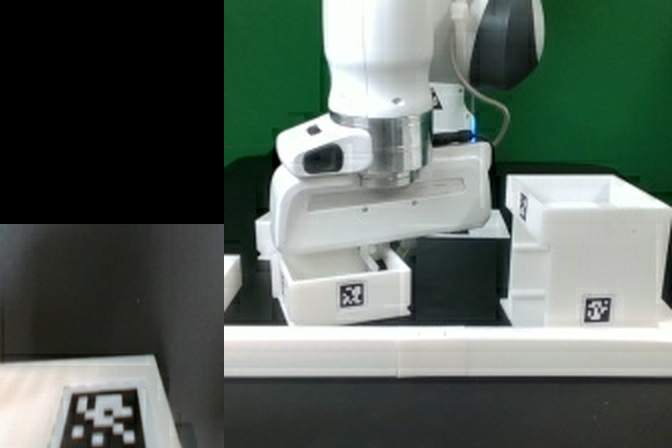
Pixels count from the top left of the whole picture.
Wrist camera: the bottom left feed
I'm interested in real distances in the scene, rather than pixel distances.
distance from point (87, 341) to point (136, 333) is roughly 1.8 cm
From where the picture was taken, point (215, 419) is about 9.2 cm away.
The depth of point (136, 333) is 8.7 cm.
